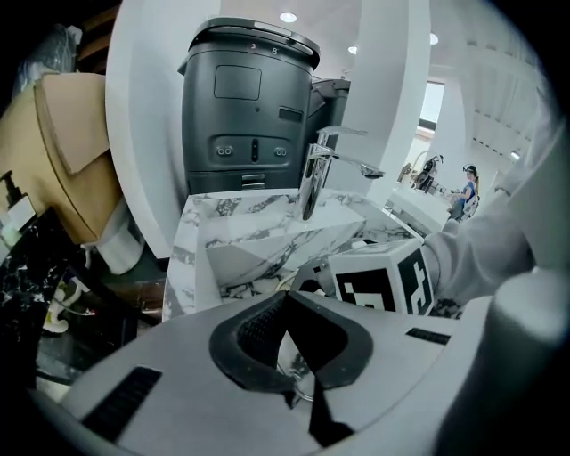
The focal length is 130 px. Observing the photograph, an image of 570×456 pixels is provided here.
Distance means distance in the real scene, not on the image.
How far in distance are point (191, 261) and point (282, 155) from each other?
58.7cm

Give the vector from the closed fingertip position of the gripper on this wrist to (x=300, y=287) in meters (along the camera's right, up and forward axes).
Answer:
(0.018, -0.040, 0.083)

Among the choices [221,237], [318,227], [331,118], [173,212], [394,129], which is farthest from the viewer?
[331,118]

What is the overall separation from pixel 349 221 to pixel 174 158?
3.130 ft

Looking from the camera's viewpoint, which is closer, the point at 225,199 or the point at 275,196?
the point at 225,199

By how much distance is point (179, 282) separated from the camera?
100mm

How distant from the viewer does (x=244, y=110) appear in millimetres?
394

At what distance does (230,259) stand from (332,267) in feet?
0.582

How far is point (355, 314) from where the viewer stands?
0.210 ft

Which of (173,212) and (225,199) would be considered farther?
(173,212)

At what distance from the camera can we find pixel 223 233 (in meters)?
0.221

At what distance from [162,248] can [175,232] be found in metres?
0.138

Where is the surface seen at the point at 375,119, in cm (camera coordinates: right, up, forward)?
(33.8, 39.4, 36.0)

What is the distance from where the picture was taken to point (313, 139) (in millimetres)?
863

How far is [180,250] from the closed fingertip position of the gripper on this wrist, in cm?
12.8

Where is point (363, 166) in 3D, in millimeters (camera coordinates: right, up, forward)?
(97, 73, 141)

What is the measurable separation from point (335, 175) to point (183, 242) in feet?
2.140

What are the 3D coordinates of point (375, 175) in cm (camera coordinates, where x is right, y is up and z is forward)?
(11.0, 6.0, 13.7)

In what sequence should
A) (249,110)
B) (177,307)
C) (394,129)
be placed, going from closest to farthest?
1. (177,307)
2. (394,129)
3. (249,110)

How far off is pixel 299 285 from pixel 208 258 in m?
0.153

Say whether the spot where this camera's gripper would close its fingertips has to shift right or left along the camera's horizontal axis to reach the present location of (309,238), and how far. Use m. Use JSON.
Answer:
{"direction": "right", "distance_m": 0.046}

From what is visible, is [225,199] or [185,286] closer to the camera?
[185,286]

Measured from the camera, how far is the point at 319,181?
0.771 feet

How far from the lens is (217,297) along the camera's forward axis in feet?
0.675

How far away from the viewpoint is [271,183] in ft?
2.055

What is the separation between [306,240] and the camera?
27.8cm

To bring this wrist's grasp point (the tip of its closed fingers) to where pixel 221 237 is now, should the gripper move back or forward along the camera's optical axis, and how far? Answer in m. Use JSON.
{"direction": "forward", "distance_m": 0.103}
